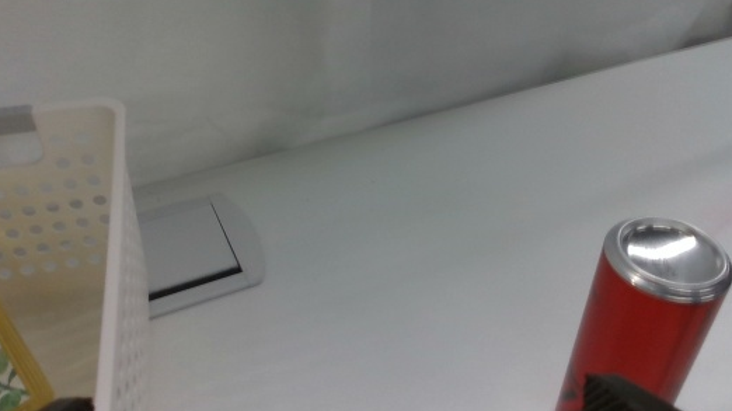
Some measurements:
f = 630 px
how far is it the can seen at column 640, row 321 to the dustbin wall seen at column 115, row 258
(in mm) Use a full sentence.
From the can seen at column 640, row 321 to the dustbin wall seen at column 115, row 258 it is 236 millimeters.

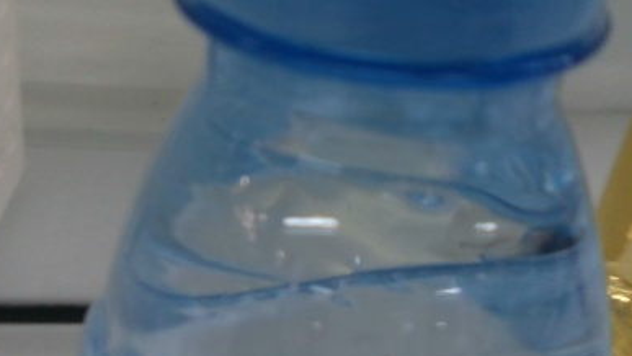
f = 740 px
how far is it the spot at column 206, row 31 to the spot at column 214, row 43
(in mm) Use a full sentence.
From the spot at column 206, row 31 to the spot at column 214, row 43 it is 9 millimeters.

